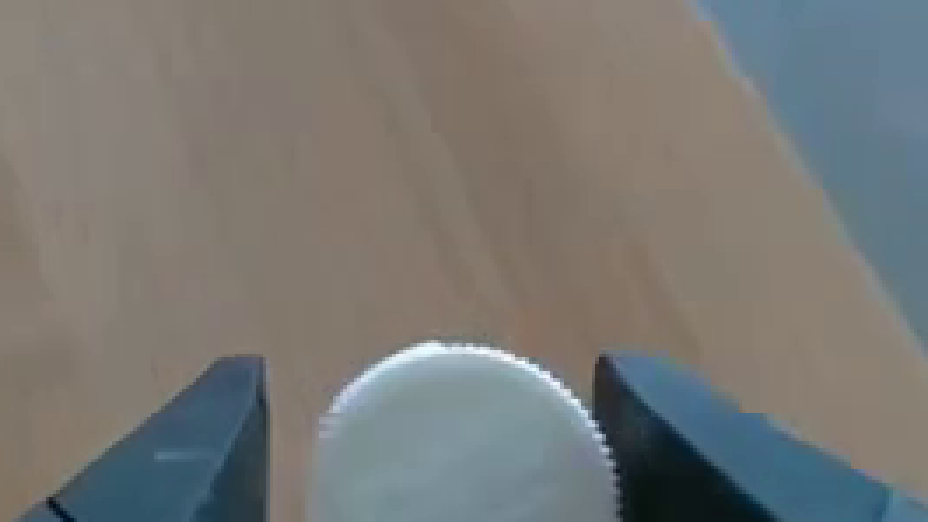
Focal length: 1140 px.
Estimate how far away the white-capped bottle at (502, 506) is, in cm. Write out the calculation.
Actual size ≈ 2.6 cm
Edges: (306, 506), (618, 506)
Size in pixels = 618 − 306 = 312 px
Distance = focal length × actual size ÷ size in pixels = 1140 × 2.6 ÷ 312 = 9.5 cm
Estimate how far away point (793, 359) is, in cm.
17.4
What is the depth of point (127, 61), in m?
0.18
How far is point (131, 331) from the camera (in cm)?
16.6
